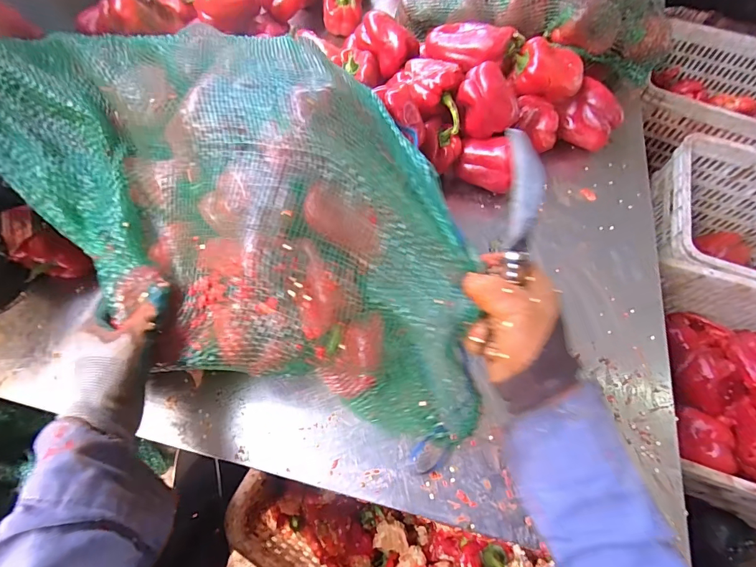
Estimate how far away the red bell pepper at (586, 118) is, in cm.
63.3
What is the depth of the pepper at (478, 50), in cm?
59.7
